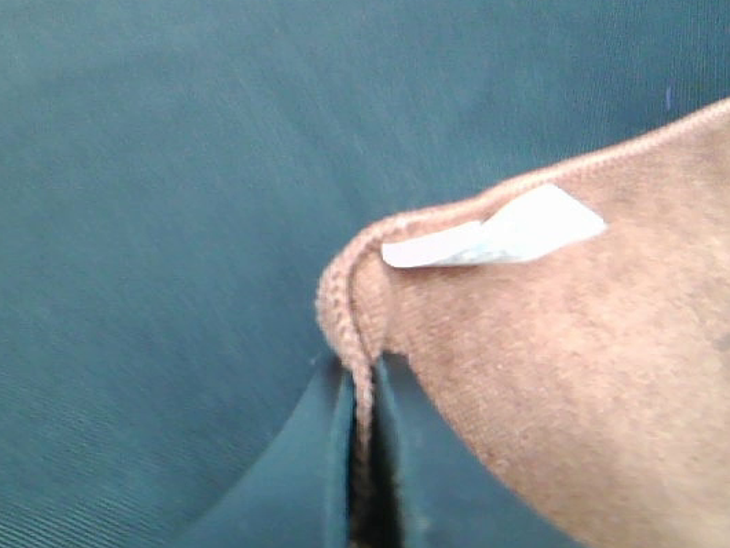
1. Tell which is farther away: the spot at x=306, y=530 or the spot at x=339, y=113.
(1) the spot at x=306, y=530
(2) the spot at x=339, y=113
2
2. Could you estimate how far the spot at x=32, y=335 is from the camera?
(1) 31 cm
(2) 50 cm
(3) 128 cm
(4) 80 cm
1
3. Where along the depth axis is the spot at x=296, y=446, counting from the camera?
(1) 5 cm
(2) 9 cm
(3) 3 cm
2
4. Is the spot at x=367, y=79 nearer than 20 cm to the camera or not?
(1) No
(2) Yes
1
